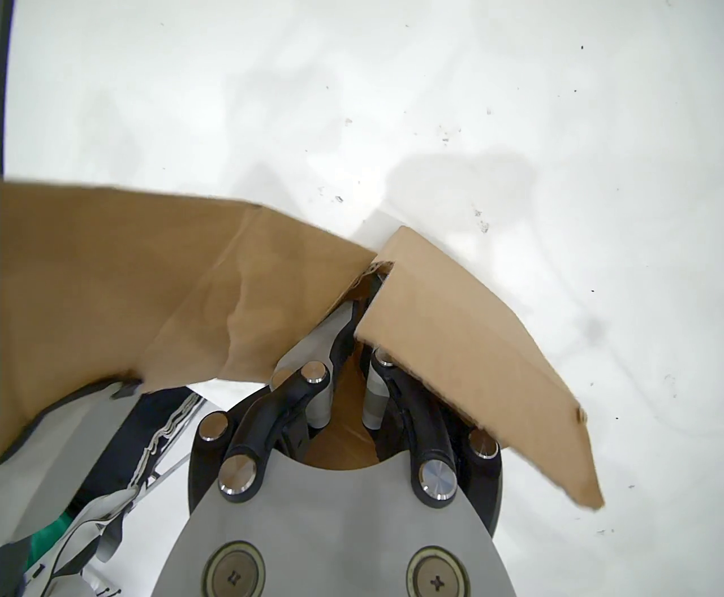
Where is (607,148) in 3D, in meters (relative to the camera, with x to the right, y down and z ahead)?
(0.136, -0.076, 0.124)

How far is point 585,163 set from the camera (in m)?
0.13

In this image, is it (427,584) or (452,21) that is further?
(452,21)

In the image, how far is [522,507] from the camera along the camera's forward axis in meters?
0.21

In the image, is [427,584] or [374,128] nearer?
[427,584]

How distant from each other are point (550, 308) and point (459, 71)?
14.3 cm

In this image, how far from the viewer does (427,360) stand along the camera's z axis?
0.08 m

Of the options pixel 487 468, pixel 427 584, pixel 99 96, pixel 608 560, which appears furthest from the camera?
pixel 608 560

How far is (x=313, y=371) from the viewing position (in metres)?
0.08

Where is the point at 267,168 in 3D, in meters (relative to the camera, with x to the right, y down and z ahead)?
(-0.050, -0.081, 0.171)

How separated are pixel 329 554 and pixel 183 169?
21.8 cm

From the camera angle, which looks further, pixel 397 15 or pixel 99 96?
pixel 99 96

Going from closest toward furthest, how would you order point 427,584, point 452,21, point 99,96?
1. point 427,584
2. point 452,21
3. point 99,96

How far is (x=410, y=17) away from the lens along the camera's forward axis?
127 mm

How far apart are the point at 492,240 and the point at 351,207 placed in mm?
86

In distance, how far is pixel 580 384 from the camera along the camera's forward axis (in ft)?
0.54

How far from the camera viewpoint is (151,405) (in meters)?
0.71

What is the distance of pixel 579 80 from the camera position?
4.66 inches

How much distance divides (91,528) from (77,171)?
864 millimetres

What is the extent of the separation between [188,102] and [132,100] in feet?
0.15

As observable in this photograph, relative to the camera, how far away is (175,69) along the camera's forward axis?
16.1cm

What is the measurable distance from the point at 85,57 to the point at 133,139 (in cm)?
6.8

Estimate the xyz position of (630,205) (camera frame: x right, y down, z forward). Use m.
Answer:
(0.153, -0.049, 0.129)
